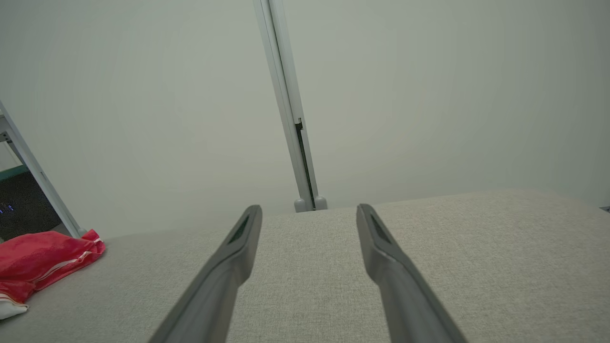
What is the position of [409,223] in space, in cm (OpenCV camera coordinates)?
(15.5, 4.9, 34.5)

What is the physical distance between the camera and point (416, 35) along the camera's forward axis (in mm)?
554

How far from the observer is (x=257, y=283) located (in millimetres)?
284

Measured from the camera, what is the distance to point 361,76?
0.61 metres

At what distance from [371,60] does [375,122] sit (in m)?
0.16

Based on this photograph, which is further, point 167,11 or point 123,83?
point 123,83

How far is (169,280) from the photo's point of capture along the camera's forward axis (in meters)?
0.32

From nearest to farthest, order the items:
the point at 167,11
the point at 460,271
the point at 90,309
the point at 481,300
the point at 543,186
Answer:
the point at 481,300 → the point at 460,271 → the point at 90,309 → the point at 167,11 → the point at 543,186

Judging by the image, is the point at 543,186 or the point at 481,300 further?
the point at 543,186

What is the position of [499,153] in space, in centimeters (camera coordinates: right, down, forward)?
(54.5, -10.3, 64.4)

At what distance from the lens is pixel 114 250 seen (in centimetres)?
45.8

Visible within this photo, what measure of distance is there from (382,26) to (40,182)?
4.204ft

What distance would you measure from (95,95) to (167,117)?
23.9cm

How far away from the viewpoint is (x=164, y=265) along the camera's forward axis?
1.183 ft

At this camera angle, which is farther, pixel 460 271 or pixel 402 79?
pixel 402 79

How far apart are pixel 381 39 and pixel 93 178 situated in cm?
105.4

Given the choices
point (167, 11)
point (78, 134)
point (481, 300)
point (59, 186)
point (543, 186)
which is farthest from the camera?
point (59, 186)

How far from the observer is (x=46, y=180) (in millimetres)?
866

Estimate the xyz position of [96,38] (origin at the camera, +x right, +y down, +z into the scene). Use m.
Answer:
(-0.591, -0.431, 0.635)

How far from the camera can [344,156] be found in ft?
2.31

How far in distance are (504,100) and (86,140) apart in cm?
127.4

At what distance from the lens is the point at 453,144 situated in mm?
649

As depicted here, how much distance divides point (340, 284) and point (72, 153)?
41.29 inches
